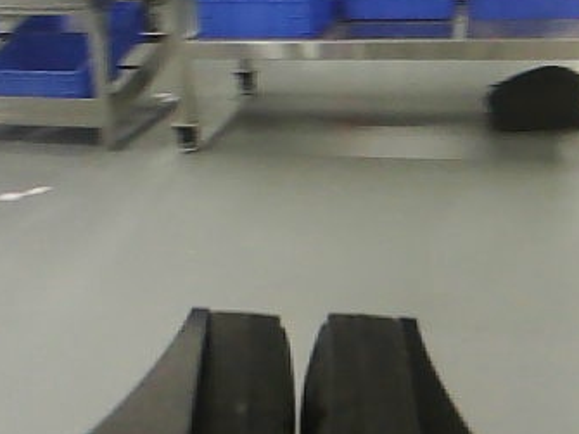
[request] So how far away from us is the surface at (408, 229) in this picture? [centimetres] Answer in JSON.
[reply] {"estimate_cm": 229.2}
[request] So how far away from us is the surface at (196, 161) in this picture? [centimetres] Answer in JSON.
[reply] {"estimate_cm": 278.6}
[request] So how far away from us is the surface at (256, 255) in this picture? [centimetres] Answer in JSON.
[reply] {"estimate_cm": 219.5}
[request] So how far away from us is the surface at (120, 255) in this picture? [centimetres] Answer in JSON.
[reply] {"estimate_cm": 222.4}
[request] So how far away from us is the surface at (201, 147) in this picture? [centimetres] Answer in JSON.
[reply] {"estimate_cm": 290.5}
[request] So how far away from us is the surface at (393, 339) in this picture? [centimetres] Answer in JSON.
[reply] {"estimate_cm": 10.7}
